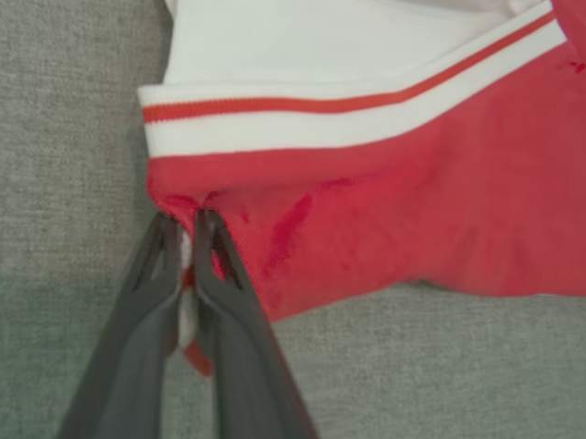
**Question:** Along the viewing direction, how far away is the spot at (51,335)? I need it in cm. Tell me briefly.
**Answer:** The z-distance from the camera to the spot at (51,335) is 9.5 centimetres.

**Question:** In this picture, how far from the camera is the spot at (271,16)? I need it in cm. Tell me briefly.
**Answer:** From the lens, the spot at (271,16) is about 13.2 centimetres away.

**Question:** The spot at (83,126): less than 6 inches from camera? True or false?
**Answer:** True

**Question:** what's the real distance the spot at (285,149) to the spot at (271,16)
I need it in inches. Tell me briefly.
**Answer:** From the spot at (285,149) to the spot at (271,16) it is 1.7 inches.

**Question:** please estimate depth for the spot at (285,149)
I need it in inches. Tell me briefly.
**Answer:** Seen from the camera, the spot at (285,149) lies at a depth of 4.8 inches.

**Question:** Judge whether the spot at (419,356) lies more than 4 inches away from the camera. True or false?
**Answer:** True

